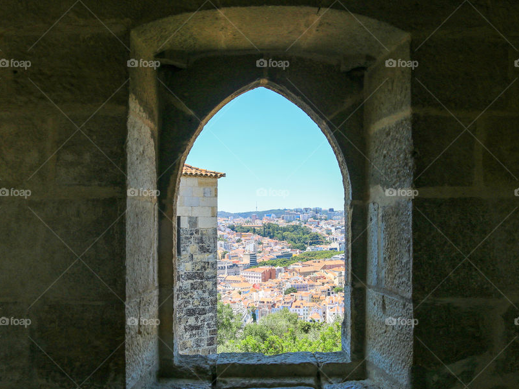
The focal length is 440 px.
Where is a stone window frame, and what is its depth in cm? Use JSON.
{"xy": [362, 174], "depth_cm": 278.4}
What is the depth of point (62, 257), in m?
2.427
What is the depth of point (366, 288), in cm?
275.4
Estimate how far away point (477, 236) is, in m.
2.445
